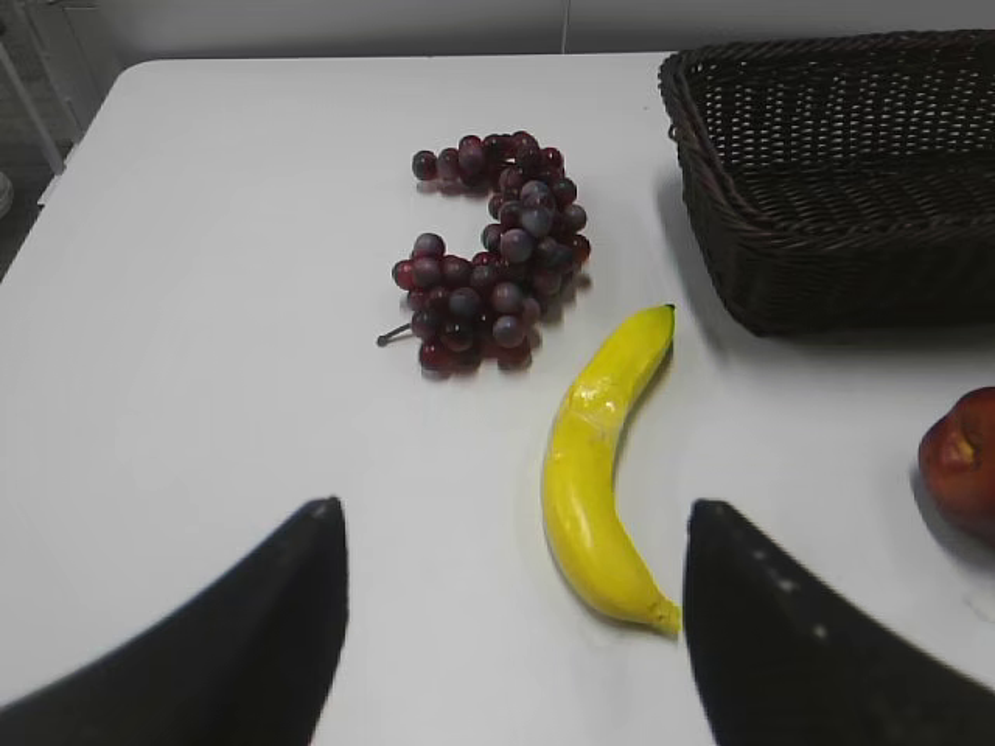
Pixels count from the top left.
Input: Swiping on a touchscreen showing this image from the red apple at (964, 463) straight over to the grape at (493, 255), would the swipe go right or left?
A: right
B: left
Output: B: left
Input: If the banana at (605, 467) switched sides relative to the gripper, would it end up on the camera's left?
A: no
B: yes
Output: B: yes
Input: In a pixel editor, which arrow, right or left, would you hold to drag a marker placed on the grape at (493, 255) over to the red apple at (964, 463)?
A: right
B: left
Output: A: right
